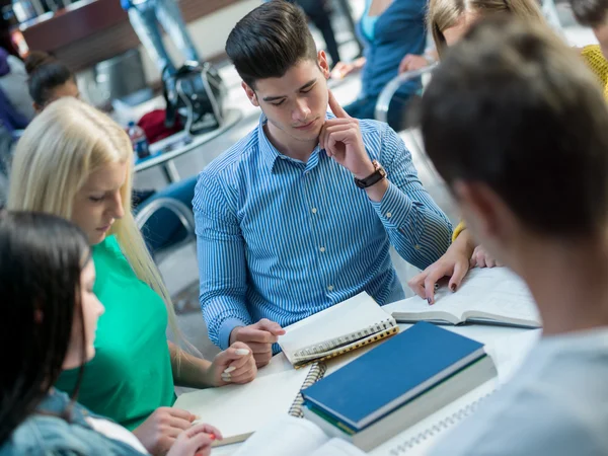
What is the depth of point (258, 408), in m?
1.478
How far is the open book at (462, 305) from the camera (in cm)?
152.2
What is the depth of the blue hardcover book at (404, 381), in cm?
122.9
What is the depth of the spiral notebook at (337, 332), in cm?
153.3
